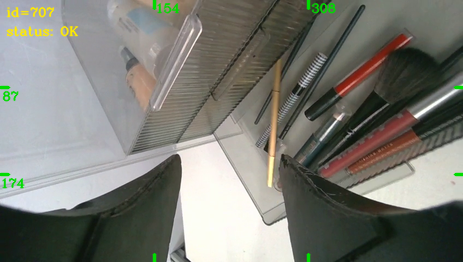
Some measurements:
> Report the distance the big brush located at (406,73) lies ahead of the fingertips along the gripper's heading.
5.7 cm
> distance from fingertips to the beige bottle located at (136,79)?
11.6 cm
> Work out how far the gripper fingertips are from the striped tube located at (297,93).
13.0 cm
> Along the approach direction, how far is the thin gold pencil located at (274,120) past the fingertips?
9.6 cm
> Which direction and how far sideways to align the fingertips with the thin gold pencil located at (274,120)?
4.9 cm to the right
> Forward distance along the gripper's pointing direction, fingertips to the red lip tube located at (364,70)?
8.0 cm
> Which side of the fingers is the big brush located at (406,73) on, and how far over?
12.8 cm to the right
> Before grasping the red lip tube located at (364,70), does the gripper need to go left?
no
